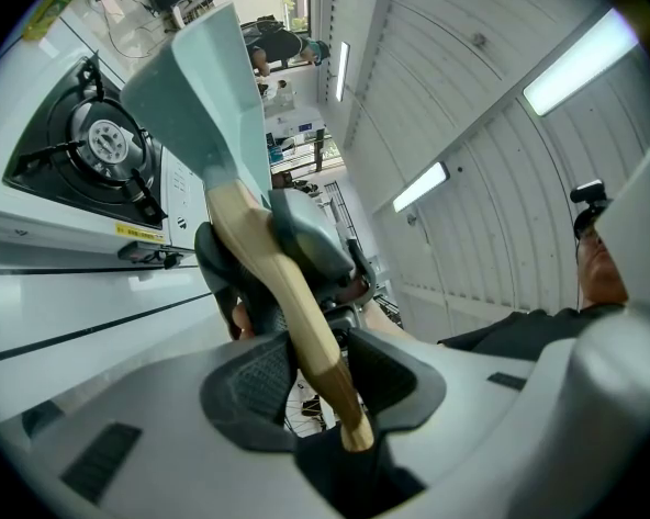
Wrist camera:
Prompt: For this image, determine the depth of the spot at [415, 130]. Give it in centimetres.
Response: 166.5 cm

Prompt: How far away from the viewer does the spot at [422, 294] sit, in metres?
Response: 2.963 m

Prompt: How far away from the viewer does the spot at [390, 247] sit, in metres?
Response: 3.721 m

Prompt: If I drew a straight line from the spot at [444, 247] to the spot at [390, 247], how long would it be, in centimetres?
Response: 160.4 cm

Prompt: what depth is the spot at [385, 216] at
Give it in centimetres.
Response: 341.1 cm

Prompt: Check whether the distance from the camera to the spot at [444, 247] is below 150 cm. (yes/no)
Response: No

